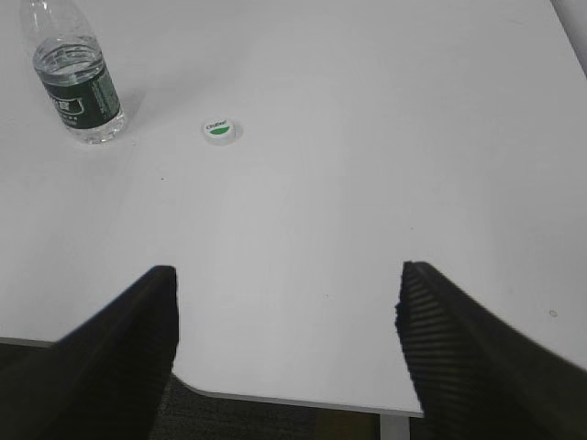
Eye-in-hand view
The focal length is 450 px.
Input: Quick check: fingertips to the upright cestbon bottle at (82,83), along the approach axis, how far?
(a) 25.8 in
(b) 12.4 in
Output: b
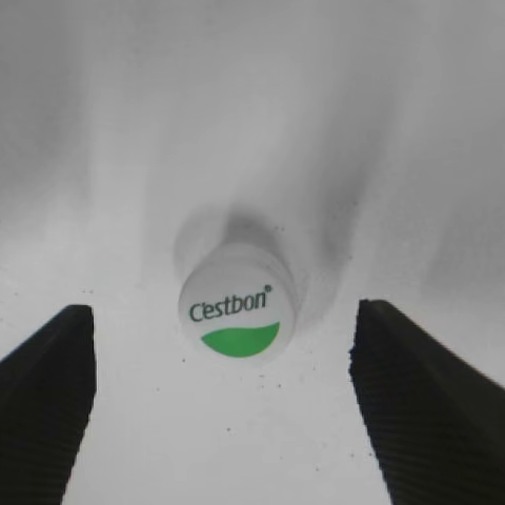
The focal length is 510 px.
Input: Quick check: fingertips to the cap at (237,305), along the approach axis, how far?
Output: 0.4 in.
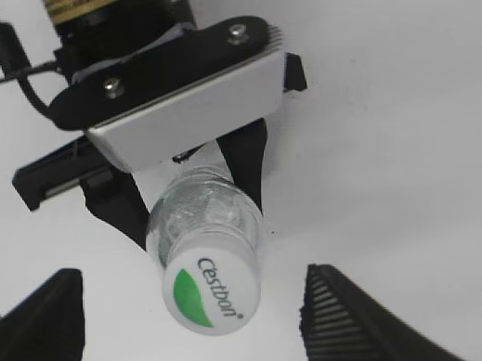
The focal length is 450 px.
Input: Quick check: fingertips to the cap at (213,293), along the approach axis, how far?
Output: 0.6 in.
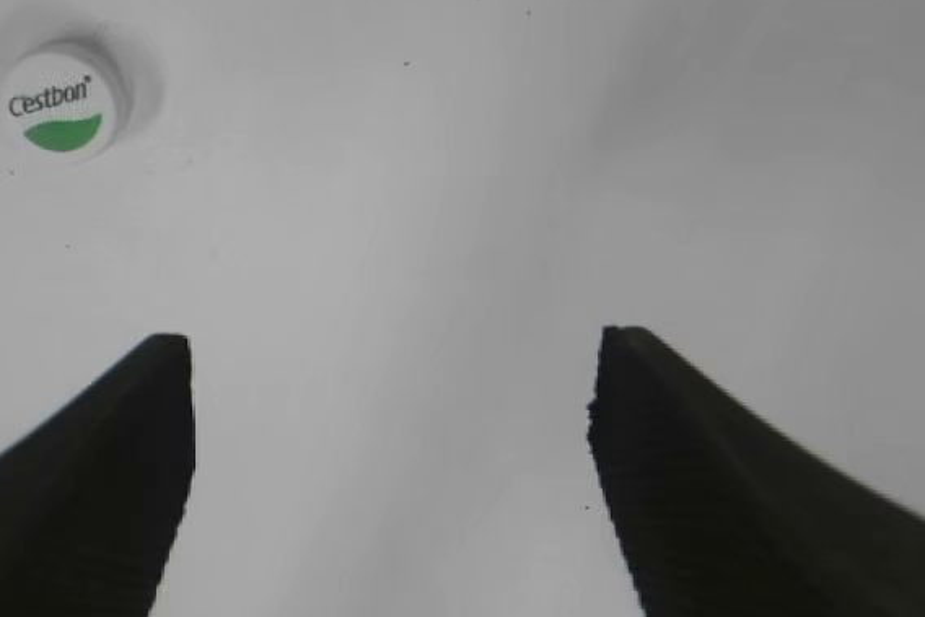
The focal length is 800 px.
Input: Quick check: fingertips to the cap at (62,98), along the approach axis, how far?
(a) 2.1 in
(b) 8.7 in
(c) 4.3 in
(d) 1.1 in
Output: c
